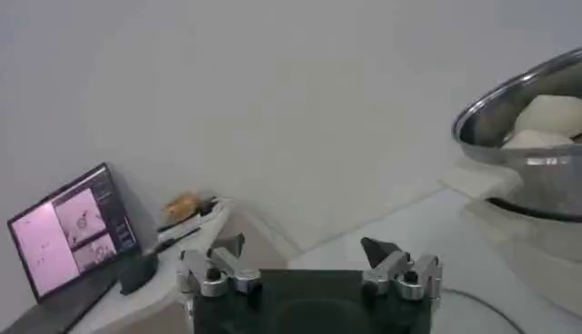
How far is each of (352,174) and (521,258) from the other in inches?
15.16

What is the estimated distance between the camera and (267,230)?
77.1cm

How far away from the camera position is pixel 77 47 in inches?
26.89

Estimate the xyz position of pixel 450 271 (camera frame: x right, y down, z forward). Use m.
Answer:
(0.257, 0.166, 0.474)

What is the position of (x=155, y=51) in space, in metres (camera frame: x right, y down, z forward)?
(-0.300, -0.261, 0.668)

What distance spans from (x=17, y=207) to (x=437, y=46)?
1132mm

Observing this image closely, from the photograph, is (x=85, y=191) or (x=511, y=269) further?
(x=85, y=191)

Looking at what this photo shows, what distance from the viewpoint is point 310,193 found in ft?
2.398

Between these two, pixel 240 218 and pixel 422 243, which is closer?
pixel 422 243

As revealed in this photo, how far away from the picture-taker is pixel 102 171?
746mm

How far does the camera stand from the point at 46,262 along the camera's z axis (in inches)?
31.10

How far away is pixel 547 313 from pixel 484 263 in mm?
109

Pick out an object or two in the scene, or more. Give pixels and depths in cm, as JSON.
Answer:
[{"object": "laptop", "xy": [68, 236], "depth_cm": 77.1}]

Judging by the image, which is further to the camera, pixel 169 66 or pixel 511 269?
pixel 169 66

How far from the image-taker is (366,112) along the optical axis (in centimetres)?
66.0

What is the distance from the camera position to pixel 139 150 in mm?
739

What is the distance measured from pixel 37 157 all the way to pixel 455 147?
3.373 feet

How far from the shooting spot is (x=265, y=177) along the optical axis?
28.70 inches
